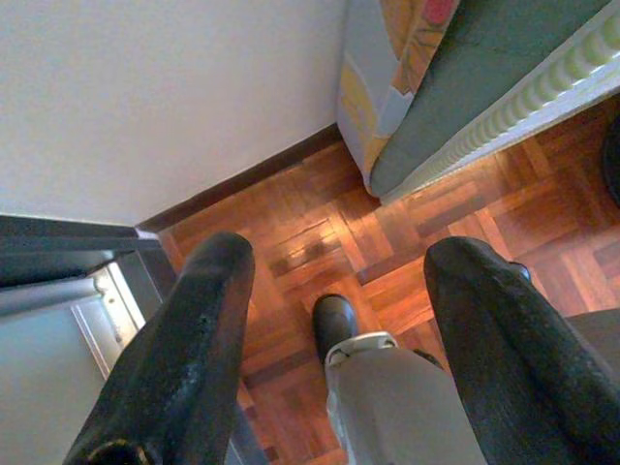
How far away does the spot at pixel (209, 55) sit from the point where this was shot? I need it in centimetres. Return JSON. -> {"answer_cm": 31.6}
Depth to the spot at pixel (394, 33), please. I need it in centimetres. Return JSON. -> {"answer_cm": 28.0}
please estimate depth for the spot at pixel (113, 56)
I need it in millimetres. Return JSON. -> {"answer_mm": 263}
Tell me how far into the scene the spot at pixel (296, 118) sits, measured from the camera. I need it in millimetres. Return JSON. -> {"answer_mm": 491}
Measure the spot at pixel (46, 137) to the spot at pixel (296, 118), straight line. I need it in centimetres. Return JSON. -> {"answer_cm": 27.4}
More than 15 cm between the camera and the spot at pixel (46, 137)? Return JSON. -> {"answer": true}
